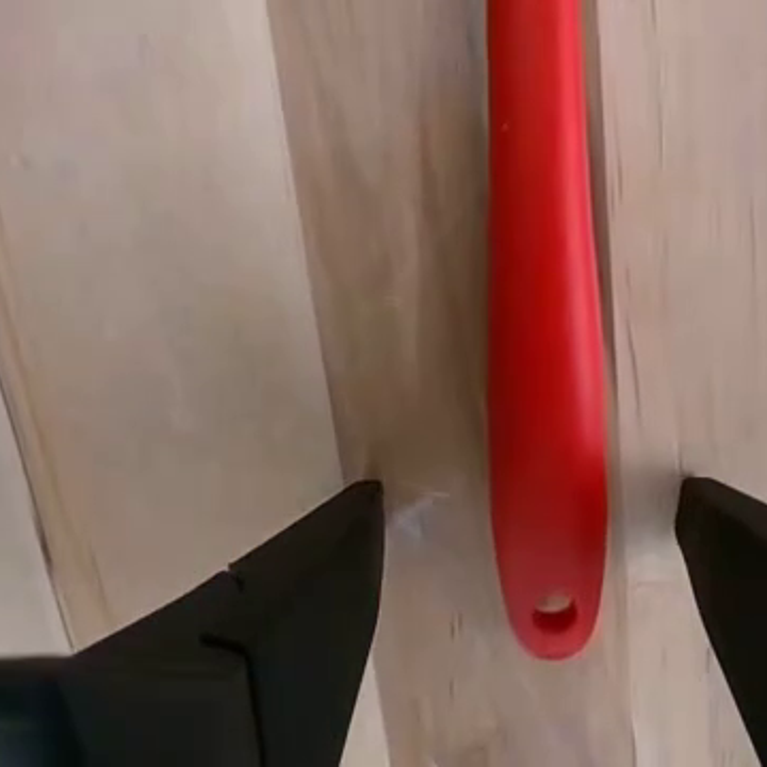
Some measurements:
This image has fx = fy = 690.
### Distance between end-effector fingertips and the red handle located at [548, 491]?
The gap is 1.5 centimetres.

